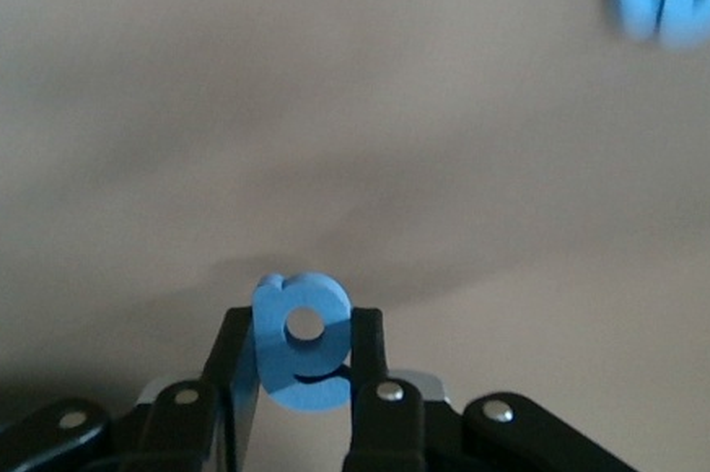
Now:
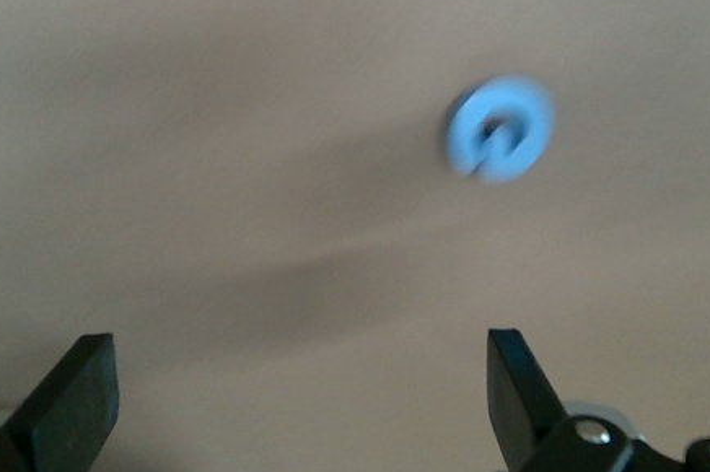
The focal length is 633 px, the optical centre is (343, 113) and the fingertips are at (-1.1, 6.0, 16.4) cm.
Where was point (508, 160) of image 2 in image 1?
[697, 9]
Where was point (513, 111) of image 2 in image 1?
out of view
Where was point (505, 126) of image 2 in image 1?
out of view
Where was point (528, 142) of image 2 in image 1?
out of view
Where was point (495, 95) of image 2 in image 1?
out of view
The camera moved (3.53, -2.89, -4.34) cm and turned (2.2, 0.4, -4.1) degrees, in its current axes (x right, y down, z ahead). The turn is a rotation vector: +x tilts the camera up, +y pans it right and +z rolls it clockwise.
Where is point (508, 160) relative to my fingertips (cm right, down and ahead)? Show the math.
In image 1: (697, 9)
Lens distortion: small
With the camera's turn undone = (697, 9) rotated by (-2.2, -0.4, 4.1) degrees = (695, 59)
Disparity in x = 695 − 508 = 187 px
Pixels from centre = 695 − 343 = 352 px
Depth = (focal length × move right − pixels from centre × move ahead) ÷ disparity = (633 × 3.53 − 352 × (-4.34)) ÷ 187 = (2234.49 − (-1527.68)) ÷ 187 = 3762.17 ÷ 187 = 20.1 cm
Right of the camera = (x − centre x) × depth ÷ focal length = (508 − 343) × 20.1 ÷ 633 = 5.2 cm
Down from the camera = (y − centre y) × depth ÷ focal length = (160 − 113) × 20.1 ÷ 633 = 1.5 cm
From the fingertips = (right, down, depth) − fingertips = (5.2, 1.5, 20.1) − (-1.1, 6.0, 16.4) = (6.3, -4.5, 3.7) cm
Between the fingers? no
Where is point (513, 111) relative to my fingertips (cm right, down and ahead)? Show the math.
In image 1: out of view, so can't triangulate
Estimated depth ≈ 20.6 cm
Right of the camera = (x − centre x) × depth ÷ focal length = (513 − 343) × 20.6 ÷ 633 = 5.5 cm
Down from the camera = (y − centre y) × depth ÷ focal length = (111 − 113) × 20.6 ÷ 633 = -0.1 cm
From the fingertips = (right, down, depth) − fingertips = (5.5, -0.1, 20.6) − (-1.1, 6.0, 16.4) = (6.6, -6.1, 4.2) cm
Between the fingers? no
